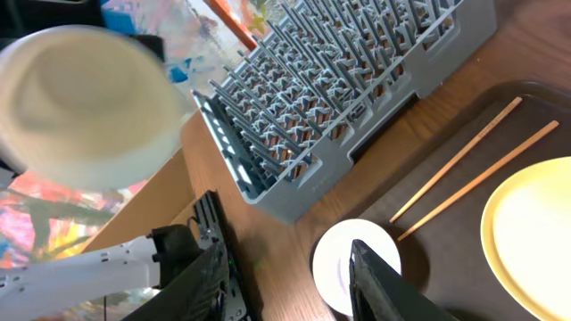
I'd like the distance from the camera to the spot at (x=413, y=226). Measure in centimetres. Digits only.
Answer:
39.2
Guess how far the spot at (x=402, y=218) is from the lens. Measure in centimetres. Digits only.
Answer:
40.7
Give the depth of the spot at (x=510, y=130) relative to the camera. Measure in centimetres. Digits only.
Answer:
37.4
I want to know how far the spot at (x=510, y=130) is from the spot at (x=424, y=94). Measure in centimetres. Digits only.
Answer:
13.4
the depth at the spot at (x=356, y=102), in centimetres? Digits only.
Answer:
42.7
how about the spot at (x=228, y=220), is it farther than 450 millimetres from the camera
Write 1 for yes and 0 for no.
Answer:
1
